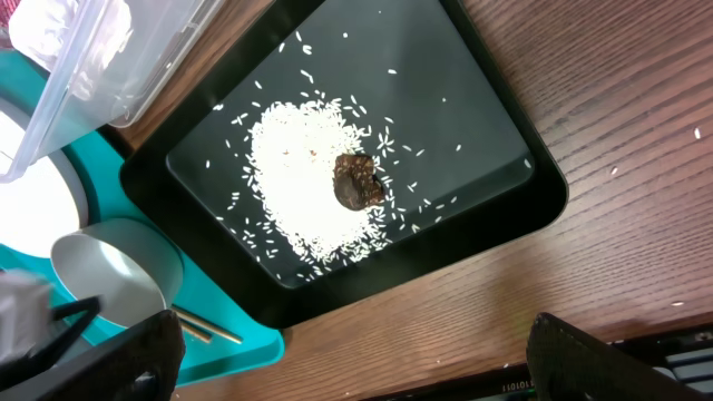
**How far is the black tray at 516,195 displaced sideways from the gripper fingers in m? Round it. Digits only. Count left as positive.**
-0.11

**Going 0.08 m along the direction the fingers point: short of the black tray at 516,195 still? Reply YES or NO.**
YES

